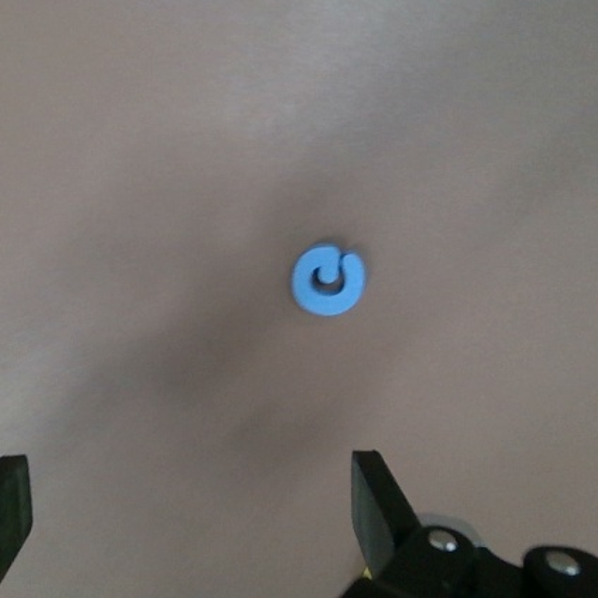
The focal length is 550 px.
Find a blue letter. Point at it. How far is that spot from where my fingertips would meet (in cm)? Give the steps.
Where the fingertips would meet: at (192, 460), depth ≈ 16.4 cm
Blue letter: at (326, 281), depth ≈ 24.6 cm
Forward = object depth - fingertip depth = 24.6 - 16.4 = 8.2 cm
Right of the fingertips ≈ 5.5 cm
Down from the fingertips ≈ -5.1 cm
Total distance = √(forward² + right² + down²) = √(8.2² + 5.5² + (-5.1)²) = 11.1 cm
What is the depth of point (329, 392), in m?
0.264
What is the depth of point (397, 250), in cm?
24.8
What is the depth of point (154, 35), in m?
0.237
